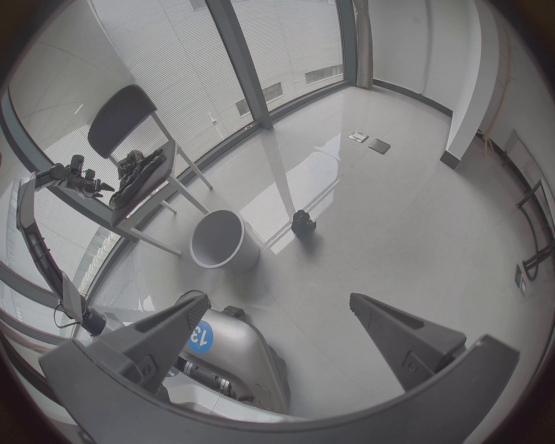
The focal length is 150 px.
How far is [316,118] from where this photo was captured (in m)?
1.139

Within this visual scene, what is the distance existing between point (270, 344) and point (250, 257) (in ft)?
1.228

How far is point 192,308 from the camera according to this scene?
70 millimetres

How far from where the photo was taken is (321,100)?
4.313 ft

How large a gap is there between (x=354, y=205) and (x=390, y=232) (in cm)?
21.9

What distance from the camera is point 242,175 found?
0.983m

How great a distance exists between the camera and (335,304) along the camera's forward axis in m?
0.524

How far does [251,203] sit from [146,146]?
0.896m

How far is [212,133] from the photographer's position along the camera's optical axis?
3.489ft

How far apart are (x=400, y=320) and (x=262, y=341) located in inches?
17.10

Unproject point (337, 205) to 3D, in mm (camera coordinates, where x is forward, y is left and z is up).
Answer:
(719, -302, 80)

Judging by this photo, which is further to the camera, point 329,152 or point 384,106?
point 384,106

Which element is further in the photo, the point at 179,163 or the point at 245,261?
the point at 179,163

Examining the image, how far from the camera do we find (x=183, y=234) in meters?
0.863

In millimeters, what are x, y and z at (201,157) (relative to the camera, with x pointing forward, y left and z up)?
(1123, 642, 545)

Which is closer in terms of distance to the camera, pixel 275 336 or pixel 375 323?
pixel 375 323

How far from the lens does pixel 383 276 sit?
1.709 feet

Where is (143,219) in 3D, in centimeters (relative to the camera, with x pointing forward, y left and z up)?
(99.9, 112.2, 2.3)

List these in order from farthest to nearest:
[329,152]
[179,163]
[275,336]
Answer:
[179,163]
[329,152]
[275,336]

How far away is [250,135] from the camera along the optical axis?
1212mm

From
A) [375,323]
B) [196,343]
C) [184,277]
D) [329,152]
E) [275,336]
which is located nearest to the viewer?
[375,323]

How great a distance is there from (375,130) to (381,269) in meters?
1.052
